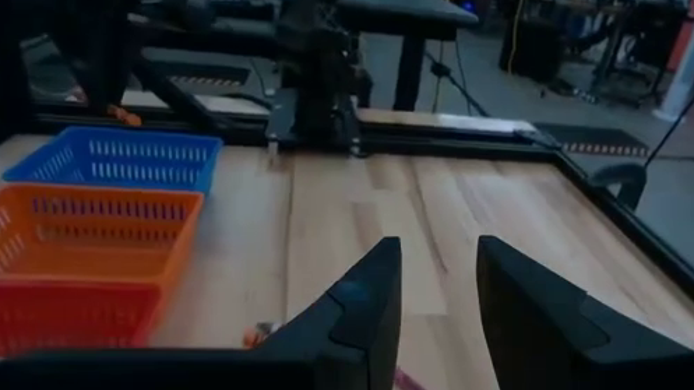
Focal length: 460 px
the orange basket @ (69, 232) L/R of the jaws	Left.
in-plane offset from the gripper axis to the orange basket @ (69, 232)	Left by 283 mm / down by 121 mm.
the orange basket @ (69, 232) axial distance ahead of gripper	241 mm.
